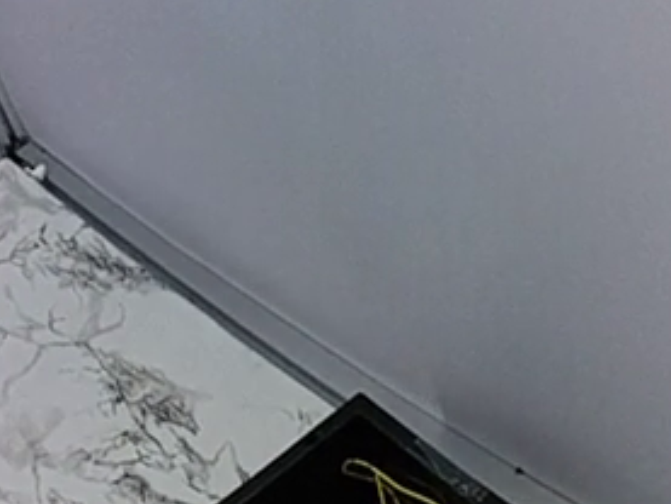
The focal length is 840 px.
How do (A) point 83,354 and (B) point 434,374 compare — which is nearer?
(B) point 434,374

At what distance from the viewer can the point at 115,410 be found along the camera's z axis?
1.723 feet

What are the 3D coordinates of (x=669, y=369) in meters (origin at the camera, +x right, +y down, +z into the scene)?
(0.125, 0.046, 0.296)

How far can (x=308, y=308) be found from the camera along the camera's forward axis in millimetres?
521

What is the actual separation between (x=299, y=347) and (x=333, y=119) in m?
0.209

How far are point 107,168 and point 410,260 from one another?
14.59 inches

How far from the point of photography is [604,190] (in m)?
0.267

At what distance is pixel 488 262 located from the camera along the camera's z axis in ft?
1.129

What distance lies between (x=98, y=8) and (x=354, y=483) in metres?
0.321

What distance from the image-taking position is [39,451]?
511 mm

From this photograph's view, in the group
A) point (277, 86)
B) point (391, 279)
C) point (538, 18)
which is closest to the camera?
point (538, 18)

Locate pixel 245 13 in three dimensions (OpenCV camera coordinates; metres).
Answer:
(-0.041, -0.107, 0.367)

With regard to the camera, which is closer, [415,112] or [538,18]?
[538,18]

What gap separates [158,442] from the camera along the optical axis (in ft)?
1.640

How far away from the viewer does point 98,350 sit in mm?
572

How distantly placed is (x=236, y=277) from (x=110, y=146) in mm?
155

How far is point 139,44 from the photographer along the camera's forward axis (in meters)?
0.475

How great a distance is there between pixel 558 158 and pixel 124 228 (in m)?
0.470

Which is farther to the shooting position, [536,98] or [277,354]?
[277,354]

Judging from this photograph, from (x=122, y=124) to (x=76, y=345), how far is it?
0.160 meters

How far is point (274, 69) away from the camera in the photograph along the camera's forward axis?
1.235 feet

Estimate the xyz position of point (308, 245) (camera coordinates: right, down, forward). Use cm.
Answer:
(-1.5, -0.3, 46.5)

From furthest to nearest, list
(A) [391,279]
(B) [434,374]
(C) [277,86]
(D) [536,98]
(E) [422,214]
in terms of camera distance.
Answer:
(B) [434,374] → (A) [391,279] → (C) [277,86] → (E) [422,214] → (D) [536,98]
